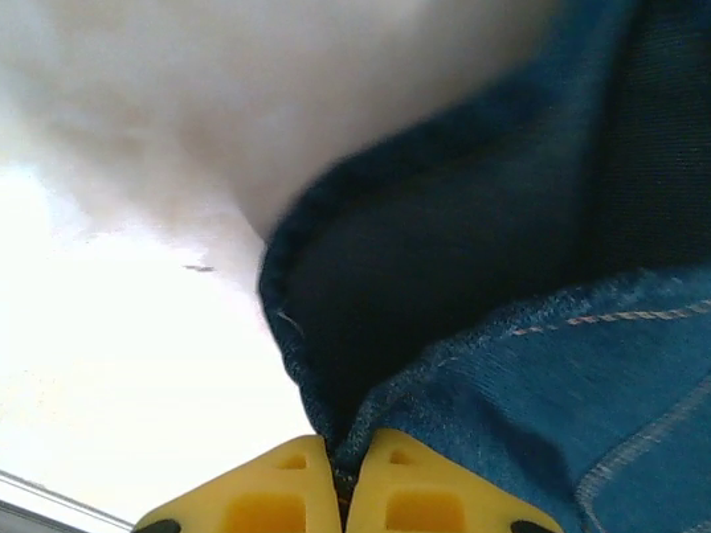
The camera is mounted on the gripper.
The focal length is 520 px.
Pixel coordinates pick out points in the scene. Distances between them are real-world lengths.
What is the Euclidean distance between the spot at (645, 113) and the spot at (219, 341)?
132 mm
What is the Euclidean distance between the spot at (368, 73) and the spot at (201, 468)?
120 mm
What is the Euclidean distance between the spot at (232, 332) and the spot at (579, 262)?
105 mm
